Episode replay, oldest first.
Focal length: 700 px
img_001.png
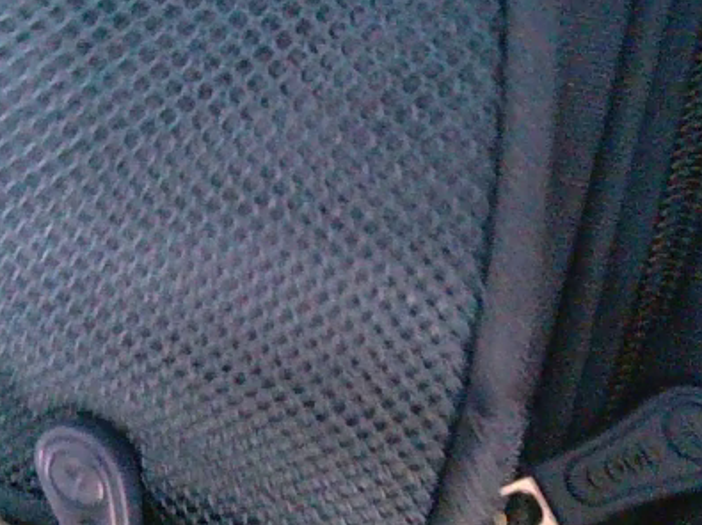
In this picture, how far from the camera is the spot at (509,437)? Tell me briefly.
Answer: Somewhere near 7.8 centimeters.
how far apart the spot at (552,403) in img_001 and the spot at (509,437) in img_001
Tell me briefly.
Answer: Roughly 1.7 centimeters.
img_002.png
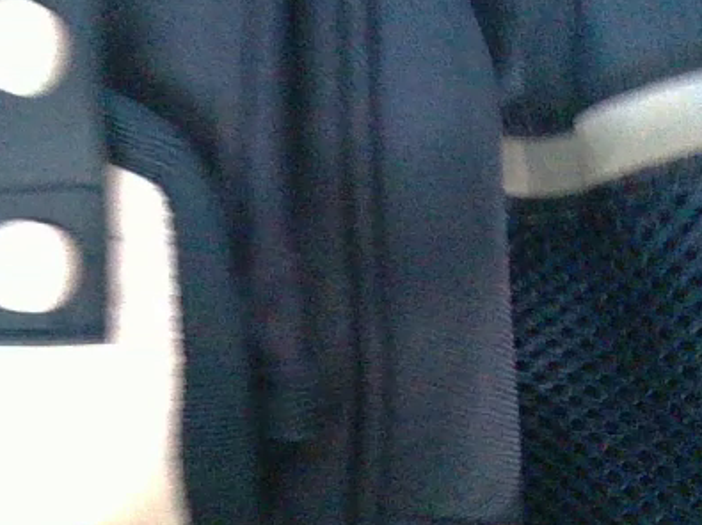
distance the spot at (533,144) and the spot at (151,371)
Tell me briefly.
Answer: Close to 7.2 centimeters.
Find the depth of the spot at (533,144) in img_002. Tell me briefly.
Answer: Depth: 11.9 centimeters.
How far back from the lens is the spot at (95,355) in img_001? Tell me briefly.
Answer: About 7.8 centimeters.
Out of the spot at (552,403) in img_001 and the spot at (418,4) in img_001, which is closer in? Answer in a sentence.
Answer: It looks like the spot at (418,4) in img_001 is nearer.
